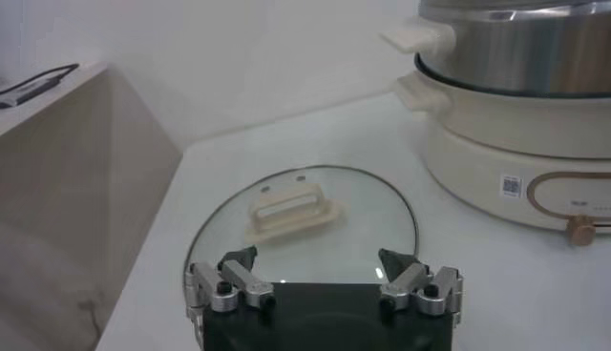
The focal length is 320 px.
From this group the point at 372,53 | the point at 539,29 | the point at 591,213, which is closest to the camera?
the point at 539,29

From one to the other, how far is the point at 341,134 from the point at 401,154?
12.8 centimetres

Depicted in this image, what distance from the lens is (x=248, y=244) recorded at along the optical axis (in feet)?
1.277

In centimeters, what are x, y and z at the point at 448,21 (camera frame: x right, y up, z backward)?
(12.0, 13.2, -26.4)

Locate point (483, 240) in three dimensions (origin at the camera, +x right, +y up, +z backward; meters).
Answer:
(0.182, -0.066, -0.320)

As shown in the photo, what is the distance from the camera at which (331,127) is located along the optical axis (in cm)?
58.5

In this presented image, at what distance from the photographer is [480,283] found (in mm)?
287

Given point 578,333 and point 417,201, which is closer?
point 578,333

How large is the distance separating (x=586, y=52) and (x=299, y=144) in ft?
1.344

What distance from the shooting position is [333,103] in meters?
0.660

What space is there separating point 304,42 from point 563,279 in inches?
20.54

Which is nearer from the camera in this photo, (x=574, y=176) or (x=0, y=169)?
(x=574, y=176)

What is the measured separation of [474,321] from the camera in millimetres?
264

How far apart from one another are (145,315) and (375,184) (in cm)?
31.8

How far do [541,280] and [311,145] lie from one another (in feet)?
1.216

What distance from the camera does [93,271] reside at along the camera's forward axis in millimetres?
899

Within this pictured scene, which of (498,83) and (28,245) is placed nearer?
(498,83)

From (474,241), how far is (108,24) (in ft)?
2.175

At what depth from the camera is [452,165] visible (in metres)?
0.350

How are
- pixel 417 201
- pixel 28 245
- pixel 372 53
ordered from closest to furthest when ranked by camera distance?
pixel 417 201 < pixel 372 53 < pixel 28 245

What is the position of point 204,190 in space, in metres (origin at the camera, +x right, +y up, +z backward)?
(-0.167, -0.022, -0.514)

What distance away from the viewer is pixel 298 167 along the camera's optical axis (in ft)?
1.658

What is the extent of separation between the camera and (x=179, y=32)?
1.856 feet
